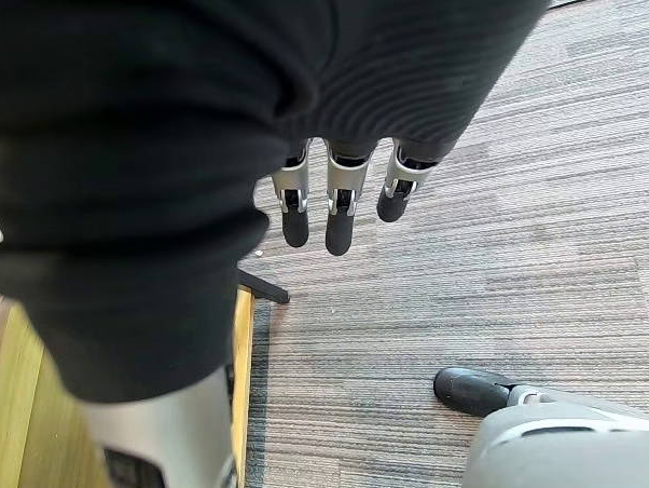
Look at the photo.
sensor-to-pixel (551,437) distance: 15.7 centimetres
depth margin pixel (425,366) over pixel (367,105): 47.1 centimetres
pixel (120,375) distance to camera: 5.2 centimetres
